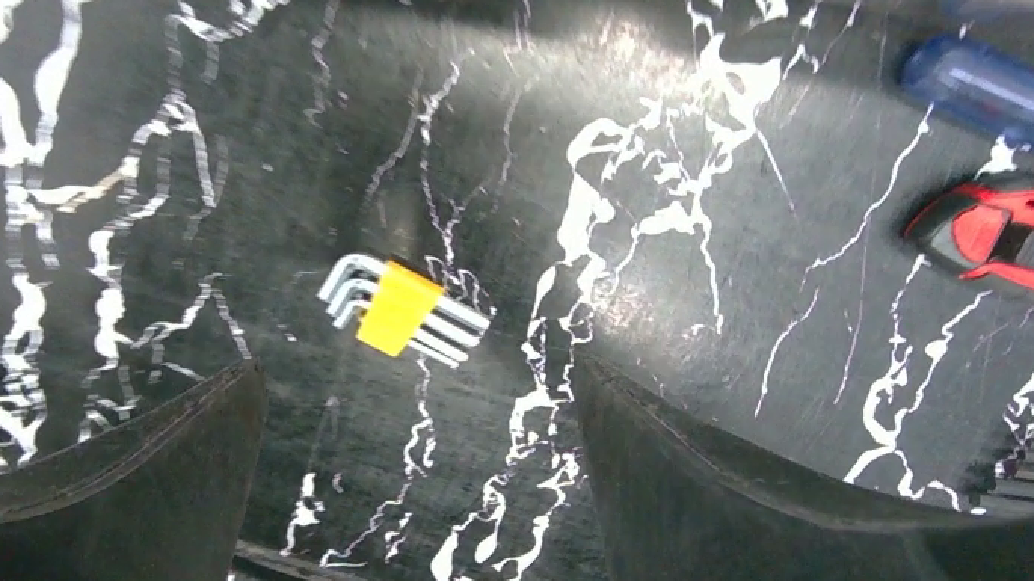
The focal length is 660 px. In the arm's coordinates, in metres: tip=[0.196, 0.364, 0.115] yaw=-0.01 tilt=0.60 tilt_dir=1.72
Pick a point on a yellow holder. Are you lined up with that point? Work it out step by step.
Yellow holder: at (405, 298)
Going straight down, the gripper lands at: (429, 264)
Offset right in the image: about -0.008 m
Offset up in the image: about -0.011 m
Image right, in the arm's axes = (cos(yaw), sin(yaw)) = (cos(-0.01), sin(-0.01)) = (1.000, -0.010)
Image up, in the arm's axes = (-sin(yaw), cos(yaw)) = (0.010, 1.000)
Move = offset right * image right + offset up * image up = -0.008 * (1.000, -0.010) + (-0.011) * (0.010, 1.000) = (-0.008, -0.011) m
Target = tip + move = (0.196, 0.364) + (-0.008, -0.011) = (0.188, 0.353) m
Length of the move = sqrt((-0.008)^2 + (-0.011)^2) = 0.014 m
Lined up (within 0.02 m)? 0.014 < 0.02, so yes
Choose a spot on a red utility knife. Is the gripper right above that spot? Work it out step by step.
Red utility knife: at (987, 231)
Going straight down, the gripper lands at: (429, 264)
Offset right in the image: about 0.183 m
Offset up in the image: about 0.019 m
Image right, in the arm's axes = (cos(yaw), sin(yaw)) = (cos(-0.01), sin(-0.01)) = (1.000, -0.010)
Image up, in the arm's axes = (-sin(yaw), cos(yaw)) = (0.010, 1.000)
Move = offset right * image right + offset up * image up = 0.183 * (1.000, -0.010) + 0.019 * (0.010, 1.000) = (0.183, 0.017) m
Target = tip + move = (0.196, 0.364) + (0.183, 0.017) = (0.379, 0.381) m
Length of the move = sqrt(0.183^2 + 0.017^2) = 0.184 m
Lined up (within 0.02 m)? 0.184 >= 0.02, so no
